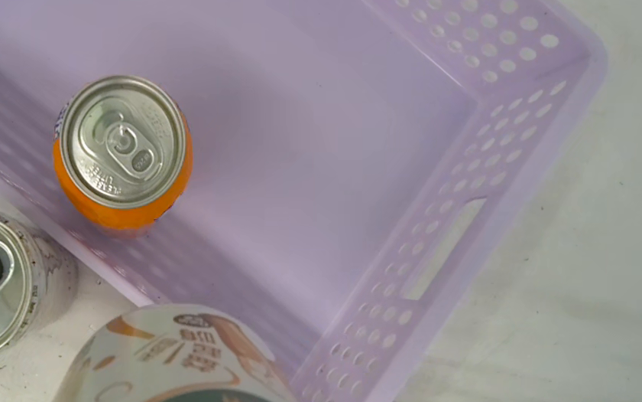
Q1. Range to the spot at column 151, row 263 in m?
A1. 0.316 meters

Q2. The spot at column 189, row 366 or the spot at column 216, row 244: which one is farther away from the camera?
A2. the spot at column 216, row 244

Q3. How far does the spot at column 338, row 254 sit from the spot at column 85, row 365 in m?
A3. 0.259 meters

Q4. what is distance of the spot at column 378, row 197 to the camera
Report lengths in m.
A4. 0.375 meters

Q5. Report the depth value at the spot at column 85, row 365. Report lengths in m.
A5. 0.108 meters

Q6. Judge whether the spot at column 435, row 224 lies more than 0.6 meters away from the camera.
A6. nope

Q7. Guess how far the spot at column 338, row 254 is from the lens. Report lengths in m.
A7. 0.360 meters

